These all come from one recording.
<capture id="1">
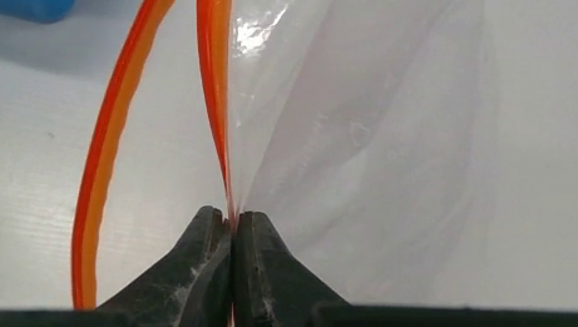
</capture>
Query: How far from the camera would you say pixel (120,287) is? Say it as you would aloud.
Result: Thirty-eight centimetres.
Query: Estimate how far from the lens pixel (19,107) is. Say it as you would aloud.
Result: Forty centimetres.
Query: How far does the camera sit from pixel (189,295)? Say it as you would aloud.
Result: Nine centimetres.
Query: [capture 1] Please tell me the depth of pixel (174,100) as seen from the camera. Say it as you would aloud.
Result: Forty-two centimetres.
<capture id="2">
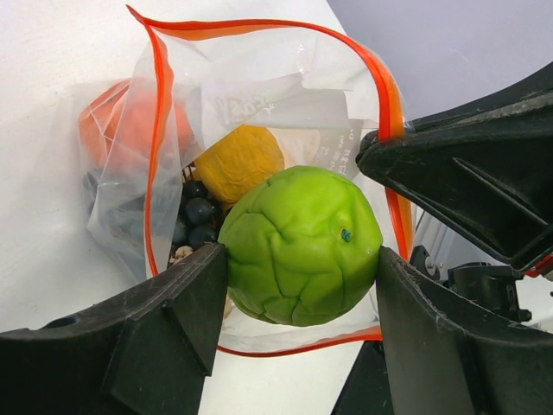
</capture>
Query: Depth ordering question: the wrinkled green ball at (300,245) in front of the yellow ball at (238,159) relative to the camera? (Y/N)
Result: Y.
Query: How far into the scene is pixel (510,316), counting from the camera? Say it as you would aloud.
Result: Thirty-nine centimetres.
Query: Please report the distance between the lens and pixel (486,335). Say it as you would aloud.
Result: Six centimetres.
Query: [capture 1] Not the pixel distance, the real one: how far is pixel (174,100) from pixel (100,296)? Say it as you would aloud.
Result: Sixteen centimetres.
